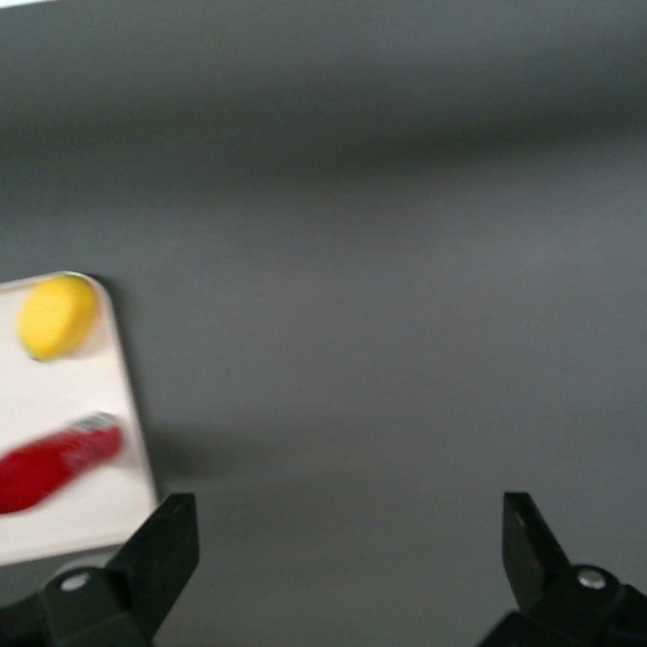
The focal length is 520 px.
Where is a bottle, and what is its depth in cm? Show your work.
Position in the image: (37, 468)
Edge pixels: (11, 450), (40, 500)
Apparent size = sqrt((40 - 11)^2 + (500 - 450)^2) = 58 px
Real size ≈ 4.5 cm
Distance = focal length * real size / apparent size = 520 * 4.5 / 58 = 40.3 cm
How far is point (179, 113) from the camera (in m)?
0.49
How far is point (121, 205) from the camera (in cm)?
49.4
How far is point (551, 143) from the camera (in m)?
0.49
